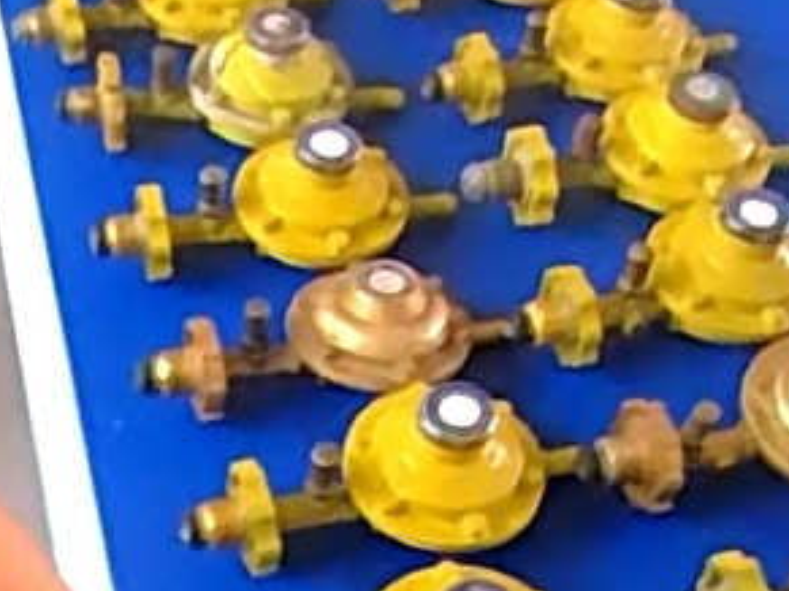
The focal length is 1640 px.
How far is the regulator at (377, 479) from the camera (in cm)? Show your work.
Endpoints: (188, 514), (578, 469)
Physical size ≈ 16.4 cm
Apparent size = √((578 - 188)² + (514 - 469)²) = 393 px
Distance = focal length · physical size / apparent size = 1640 · 16.4 / 393 = 68.4 cm
